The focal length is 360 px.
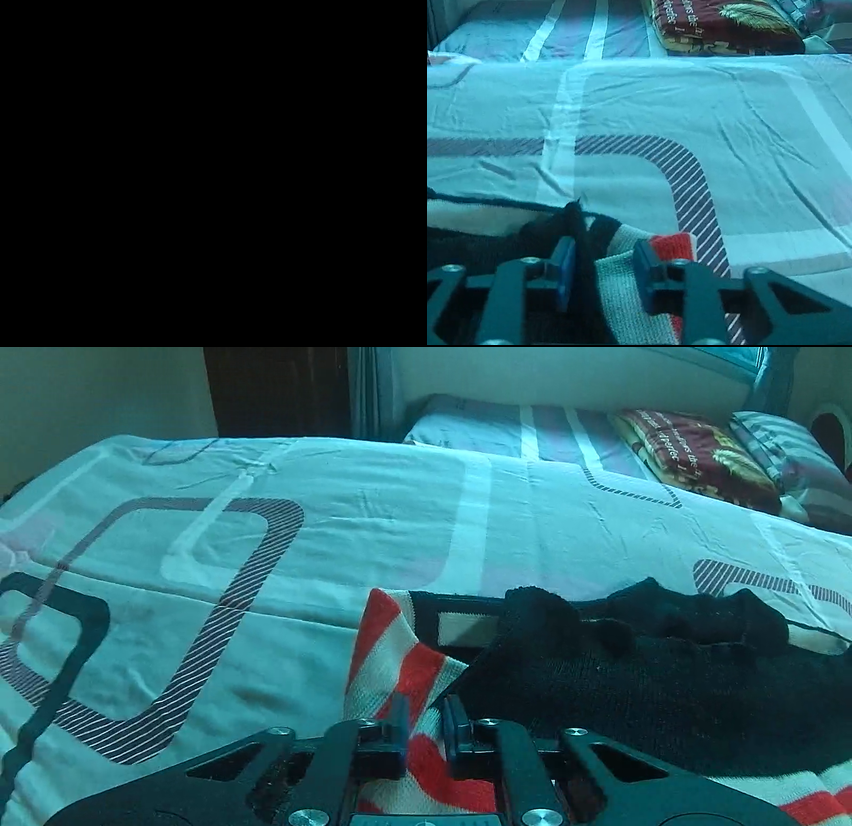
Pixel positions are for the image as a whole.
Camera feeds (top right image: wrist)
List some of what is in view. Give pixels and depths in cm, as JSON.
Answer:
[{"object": "striped sheet", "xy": [565, 25], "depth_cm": 127.8}, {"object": "striped pillow", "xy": [831, 3], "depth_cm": 104.2}, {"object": "maroon folded blanket", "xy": [714, 18], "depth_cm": 105.4}]

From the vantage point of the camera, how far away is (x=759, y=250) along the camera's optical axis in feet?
0.66

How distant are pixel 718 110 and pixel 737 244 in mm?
141

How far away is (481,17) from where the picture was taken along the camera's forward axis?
1352 mm

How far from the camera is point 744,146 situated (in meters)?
0.27

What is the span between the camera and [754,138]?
28.0 centimetres

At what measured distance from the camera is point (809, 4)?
3.602 ft

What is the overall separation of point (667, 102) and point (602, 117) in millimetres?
61

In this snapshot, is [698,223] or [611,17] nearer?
[698,223]

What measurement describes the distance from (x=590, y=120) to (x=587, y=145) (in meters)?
0.03

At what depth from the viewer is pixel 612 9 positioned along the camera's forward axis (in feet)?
4.70

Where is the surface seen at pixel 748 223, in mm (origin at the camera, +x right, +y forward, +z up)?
(68, 217, -32)

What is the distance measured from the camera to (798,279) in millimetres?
186

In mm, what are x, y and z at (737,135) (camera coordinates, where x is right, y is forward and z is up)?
(79, 282, 29)

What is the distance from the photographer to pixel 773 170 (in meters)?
0.25

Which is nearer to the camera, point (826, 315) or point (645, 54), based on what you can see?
point (826, 315)

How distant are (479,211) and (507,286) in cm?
13.9
